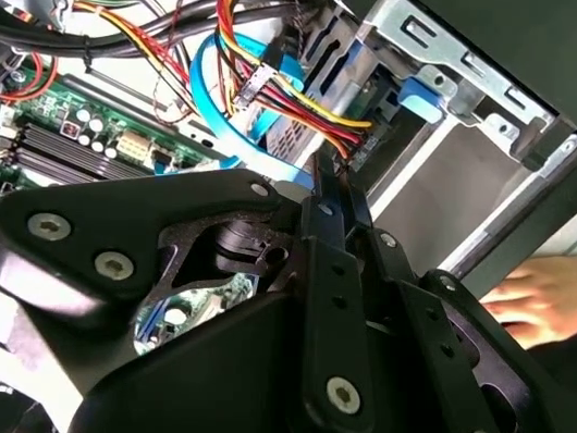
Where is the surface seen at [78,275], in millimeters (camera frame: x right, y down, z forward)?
(-32, 9, 66)

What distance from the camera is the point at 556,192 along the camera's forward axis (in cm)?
16.7

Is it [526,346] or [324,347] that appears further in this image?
[526,346]

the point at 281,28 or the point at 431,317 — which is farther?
the point at 281,28

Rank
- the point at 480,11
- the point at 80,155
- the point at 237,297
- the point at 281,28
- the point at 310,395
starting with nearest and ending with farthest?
the point at 310,395 < the point at 480,11 < the point at 281,28 < the point at 80,155 < the point at 237,297

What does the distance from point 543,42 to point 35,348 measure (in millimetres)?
157

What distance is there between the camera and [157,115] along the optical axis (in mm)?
301

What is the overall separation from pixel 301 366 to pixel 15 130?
0.922 ft

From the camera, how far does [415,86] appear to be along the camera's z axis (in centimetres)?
15.2

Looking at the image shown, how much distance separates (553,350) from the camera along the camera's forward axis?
52.1cm

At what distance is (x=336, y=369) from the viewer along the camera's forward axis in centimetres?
6.8

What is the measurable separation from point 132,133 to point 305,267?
0.24 m

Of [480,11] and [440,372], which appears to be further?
[480,11]

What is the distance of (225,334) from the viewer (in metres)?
0.07

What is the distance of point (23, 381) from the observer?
0.07 meters

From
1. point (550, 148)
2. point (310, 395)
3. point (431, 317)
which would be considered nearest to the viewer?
point (310, 395)

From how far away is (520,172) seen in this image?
0.580ft

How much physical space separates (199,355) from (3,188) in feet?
1.00

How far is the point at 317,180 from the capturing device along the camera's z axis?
0.14 meters

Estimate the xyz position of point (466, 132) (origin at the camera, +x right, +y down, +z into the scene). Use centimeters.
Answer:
(10.3, -4.9, 24.4)

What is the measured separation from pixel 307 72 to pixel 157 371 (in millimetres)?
193

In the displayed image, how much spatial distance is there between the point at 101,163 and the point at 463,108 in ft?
0.80

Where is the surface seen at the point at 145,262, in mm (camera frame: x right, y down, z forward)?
(-25, 8, 75)
